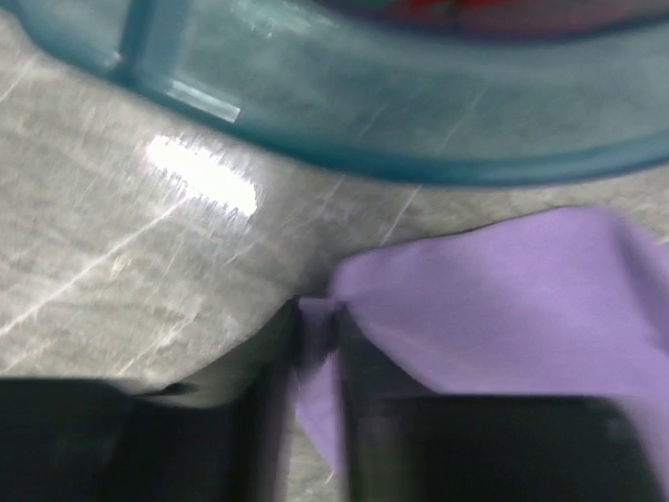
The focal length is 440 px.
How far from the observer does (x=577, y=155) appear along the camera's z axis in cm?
13.3

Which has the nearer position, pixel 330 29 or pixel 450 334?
pixel 330 29

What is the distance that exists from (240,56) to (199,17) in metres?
0.01

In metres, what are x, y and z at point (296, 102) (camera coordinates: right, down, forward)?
(-0.011, -0.043, 0.126)

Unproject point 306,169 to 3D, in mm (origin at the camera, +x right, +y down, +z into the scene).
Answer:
(-9, -25, 133)

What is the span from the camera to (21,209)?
137 mm

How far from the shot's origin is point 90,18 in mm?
116

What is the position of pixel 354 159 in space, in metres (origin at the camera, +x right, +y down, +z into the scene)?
(0.006, -0.028, 0.132)

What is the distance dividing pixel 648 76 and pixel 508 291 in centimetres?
7.4

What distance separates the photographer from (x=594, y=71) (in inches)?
4.87

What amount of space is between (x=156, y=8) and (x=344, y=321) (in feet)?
0.32

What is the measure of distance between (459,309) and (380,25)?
91 mm

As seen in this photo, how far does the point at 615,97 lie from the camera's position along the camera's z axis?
0.13 m

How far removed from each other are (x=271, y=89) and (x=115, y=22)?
0.146ft

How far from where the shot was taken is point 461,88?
0.12 meters

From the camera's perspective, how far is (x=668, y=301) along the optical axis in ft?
0.47

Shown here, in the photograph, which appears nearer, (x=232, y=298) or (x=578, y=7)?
(x=578, y=7)

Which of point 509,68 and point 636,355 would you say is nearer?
point 509,68

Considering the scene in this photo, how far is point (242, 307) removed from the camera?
0.498 ft

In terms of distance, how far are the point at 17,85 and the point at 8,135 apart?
0.61 inches

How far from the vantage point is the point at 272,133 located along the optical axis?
0.13m
